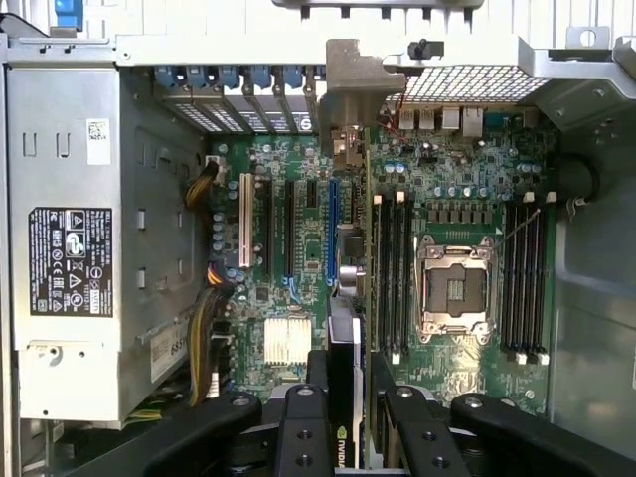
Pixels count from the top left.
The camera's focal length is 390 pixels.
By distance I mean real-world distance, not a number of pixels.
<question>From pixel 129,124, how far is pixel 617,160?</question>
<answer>33.9 cm</answer>
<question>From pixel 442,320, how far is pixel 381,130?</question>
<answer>18.5 cm</answer>
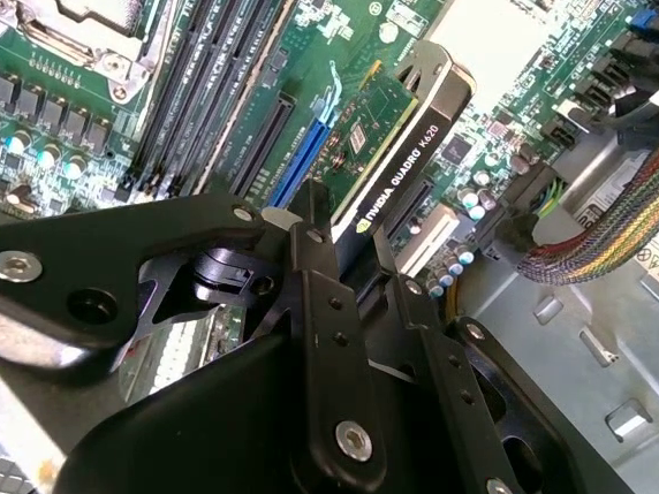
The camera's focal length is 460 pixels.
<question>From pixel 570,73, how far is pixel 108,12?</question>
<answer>20.7 cm</answer>
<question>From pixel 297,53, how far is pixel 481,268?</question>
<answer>15.2 cm</answer>
